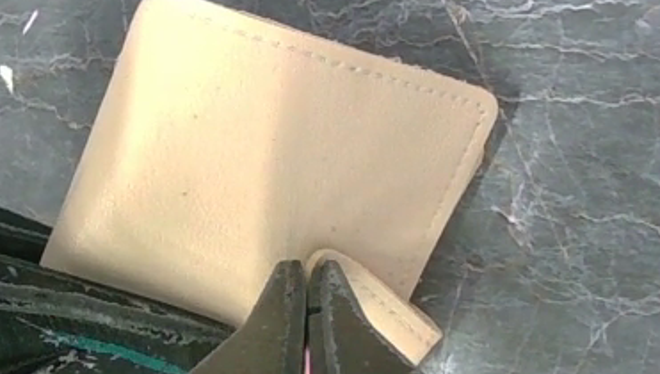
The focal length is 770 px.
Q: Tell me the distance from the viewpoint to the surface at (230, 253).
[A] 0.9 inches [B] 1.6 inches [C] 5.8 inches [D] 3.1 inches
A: C
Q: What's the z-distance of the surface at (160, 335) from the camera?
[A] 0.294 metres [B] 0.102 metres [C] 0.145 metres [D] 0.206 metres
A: C
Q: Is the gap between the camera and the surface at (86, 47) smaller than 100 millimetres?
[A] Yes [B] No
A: B
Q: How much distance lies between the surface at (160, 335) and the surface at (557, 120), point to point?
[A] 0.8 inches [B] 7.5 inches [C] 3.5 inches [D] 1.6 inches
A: C
